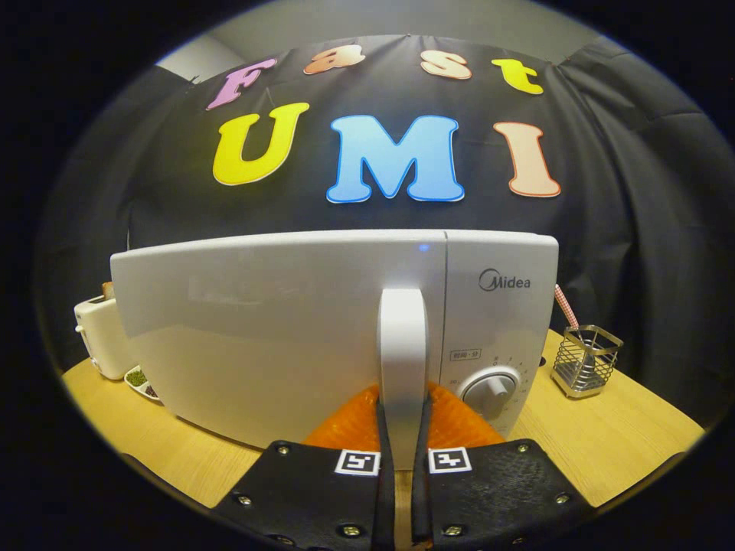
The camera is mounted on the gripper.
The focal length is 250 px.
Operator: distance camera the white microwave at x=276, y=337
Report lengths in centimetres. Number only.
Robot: 15.0
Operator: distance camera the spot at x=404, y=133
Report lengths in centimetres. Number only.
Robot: 56.8
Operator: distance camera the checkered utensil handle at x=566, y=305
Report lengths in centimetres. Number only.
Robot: 30.3
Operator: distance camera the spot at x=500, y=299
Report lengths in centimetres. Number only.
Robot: 12.7
